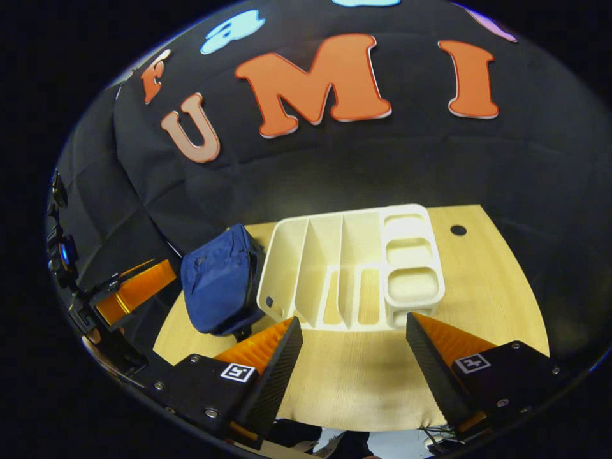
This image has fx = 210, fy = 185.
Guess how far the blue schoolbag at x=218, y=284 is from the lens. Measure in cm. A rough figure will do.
53 centimeters
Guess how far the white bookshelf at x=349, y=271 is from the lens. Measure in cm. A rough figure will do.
51 centimeters
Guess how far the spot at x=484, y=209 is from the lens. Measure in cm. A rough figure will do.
53 centimeters
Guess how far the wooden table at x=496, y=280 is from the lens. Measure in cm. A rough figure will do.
31 centimeters
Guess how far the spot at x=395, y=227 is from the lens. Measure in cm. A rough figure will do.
37 centimeters
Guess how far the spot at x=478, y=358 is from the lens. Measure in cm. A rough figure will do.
5 centimeters
